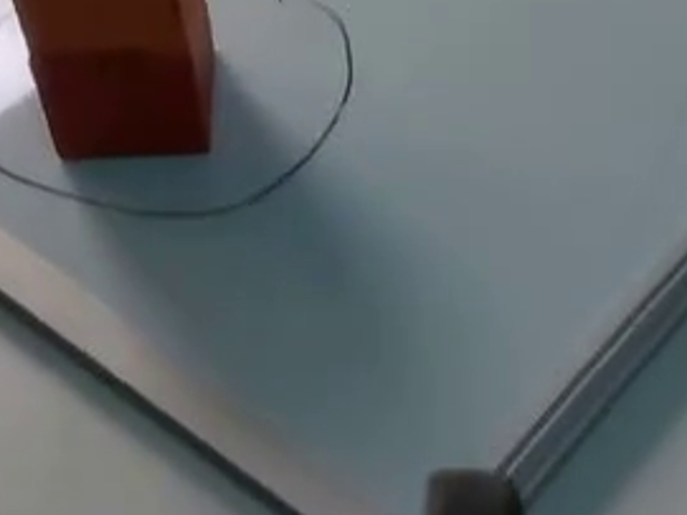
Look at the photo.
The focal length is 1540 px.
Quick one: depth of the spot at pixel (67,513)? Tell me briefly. Somewhere near 435 mm.
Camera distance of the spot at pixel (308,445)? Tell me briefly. About 442 mm.
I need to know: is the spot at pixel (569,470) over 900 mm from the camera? no
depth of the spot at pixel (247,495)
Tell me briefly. It's about 436 mm away.
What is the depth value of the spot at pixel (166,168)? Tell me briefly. 503 mm or so.
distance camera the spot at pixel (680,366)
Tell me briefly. The spot at pixel (680,366) sits about 461 mm away.
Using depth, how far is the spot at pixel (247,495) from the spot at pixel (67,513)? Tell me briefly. ~50 mm
